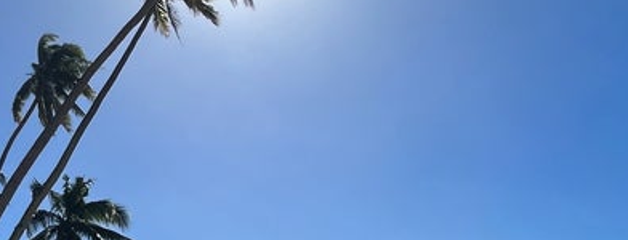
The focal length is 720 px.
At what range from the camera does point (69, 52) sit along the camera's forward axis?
2309cm

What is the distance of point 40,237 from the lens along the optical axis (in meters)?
25.2

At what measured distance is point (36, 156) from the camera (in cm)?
1410

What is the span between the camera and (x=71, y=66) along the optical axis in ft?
75.1

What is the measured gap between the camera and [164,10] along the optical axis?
17.7 meters

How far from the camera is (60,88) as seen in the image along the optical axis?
2289 centimetres

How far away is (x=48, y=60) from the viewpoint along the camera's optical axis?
2301 centimetres

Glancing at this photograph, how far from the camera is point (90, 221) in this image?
83.1ft

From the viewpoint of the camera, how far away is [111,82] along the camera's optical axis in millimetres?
16075

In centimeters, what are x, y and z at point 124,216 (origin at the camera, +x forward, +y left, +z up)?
(2604, 705, -357)
